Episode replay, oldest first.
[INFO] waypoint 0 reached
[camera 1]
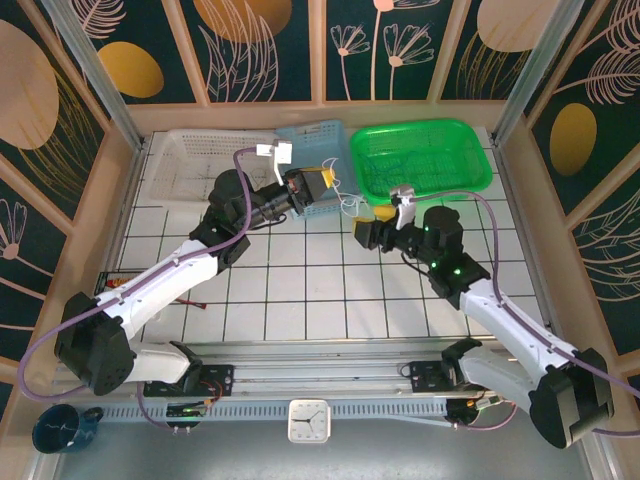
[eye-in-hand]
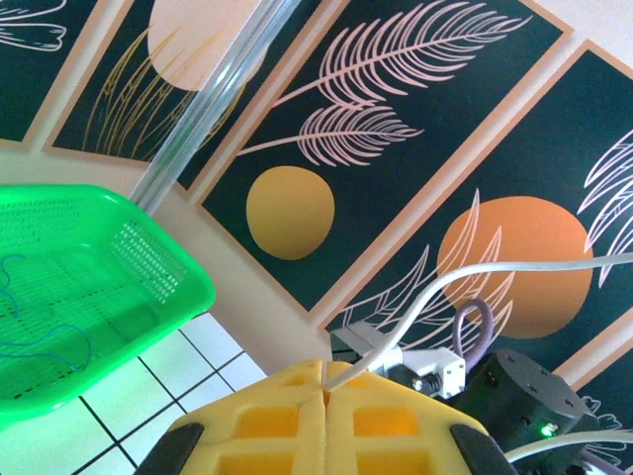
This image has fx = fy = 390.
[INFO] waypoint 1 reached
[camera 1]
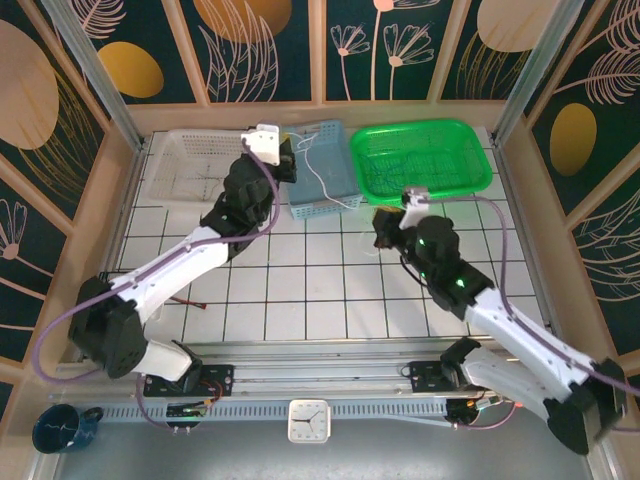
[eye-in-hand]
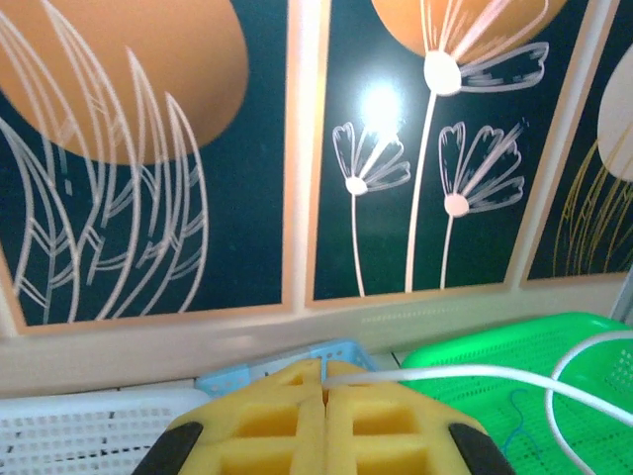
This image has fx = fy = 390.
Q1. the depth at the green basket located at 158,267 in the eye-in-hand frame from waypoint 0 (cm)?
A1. 62.8 centimeters

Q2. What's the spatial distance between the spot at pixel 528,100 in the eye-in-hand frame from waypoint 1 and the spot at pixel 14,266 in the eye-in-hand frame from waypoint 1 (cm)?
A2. 63.6 centimeters

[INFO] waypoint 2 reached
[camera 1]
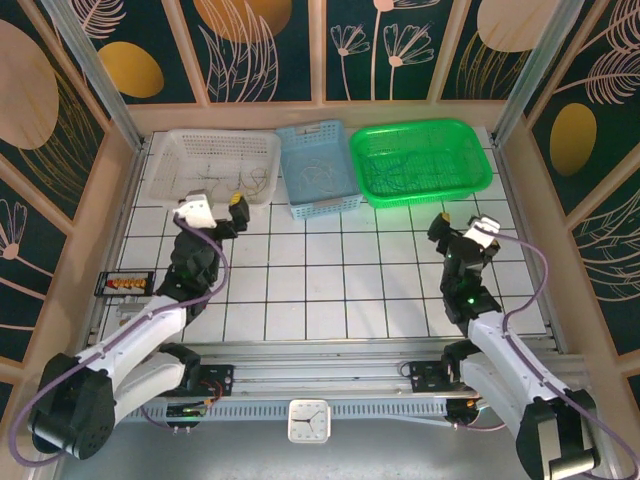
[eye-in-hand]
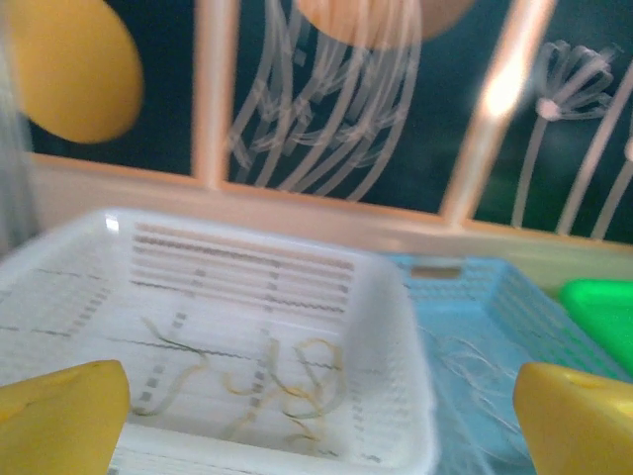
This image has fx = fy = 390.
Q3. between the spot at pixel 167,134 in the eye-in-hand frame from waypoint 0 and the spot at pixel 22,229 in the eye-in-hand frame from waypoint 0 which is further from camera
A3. the spot at pixel 167,134 in the eye-in-hand frame from waypoint 0

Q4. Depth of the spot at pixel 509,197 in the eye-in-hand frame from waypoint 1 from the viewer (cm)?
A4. 54.3 centimeters

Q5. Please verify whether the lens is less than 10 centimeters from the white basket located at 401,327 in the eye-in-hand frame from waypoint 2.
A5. no

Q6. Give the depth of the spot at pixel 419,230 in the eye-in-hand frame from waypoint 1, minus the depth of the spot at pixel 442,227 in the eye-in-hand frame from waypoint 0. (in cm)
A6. -12.1 centimeters

